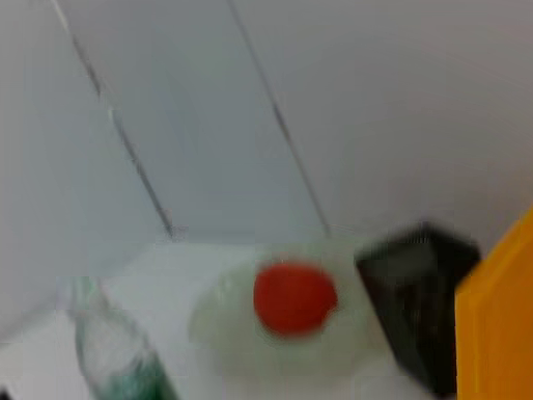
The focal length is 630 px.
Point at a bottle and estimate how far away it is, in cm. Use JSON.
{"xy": [113, 358], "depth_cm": 48.7}
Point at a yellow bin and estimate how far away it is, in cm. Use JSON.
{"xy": [512, 327], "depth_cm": 40.4}
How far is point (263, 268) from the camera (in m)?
0.685
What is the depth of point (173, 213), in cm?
106.3
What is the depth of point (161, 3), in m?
0.807
